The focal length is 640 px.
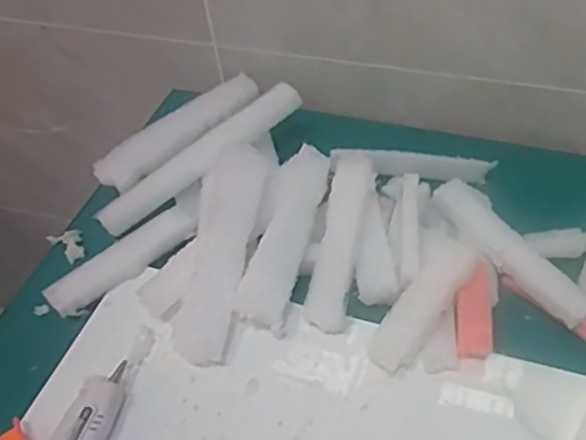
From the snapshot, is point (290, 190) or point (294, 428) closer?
point (294, 428)

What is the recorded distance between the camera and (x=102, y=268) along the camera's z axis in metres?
0.605

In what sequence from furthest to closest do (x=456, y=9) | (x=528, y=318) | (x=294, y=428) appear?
(x=456, y=9) > (x=528, y=318) > (x=294, y=428)

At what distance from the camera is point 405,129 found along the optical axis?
0.740 m

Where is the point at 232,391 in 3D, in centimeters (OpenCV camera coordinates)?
(-5.0, 14.0, 51.8)

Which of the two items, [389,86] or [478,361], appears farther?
[389,86]

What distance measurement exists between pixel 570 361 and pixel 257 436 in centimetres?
26.2

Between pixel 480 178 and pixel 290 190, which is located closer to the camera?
pixel 290 190

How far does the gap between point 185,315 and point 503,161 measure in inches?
15.06

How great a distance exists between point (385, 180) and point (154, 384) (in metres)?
0.307

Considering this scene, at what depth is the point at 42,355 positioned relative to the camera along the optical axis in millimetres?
574

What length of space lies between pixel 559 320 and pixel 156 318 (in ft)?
1.132

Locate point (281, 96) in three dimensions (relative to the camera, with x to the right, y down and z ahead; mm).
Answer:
(-12, -130, 699)

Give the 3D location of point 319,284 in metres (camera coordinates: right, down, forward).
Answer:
(0.023, 0.056, 0.557)

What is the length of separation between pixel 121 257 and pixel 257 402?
7.91 inches

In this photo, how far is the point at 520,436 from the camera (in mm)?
466

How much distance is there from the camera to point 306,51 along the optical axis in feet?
2.463

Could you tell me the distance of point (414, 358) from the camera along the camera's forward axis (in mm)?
515

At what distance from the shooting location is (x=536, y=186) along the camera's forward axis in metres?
0.651

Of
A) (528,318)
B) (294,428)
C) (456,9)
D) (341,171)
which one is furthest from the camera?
(456,9)

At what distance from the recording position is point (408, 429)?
48.0 centimetres

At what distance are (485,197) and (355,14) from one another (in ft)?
0.807

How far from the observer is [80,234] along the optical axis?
0.666m
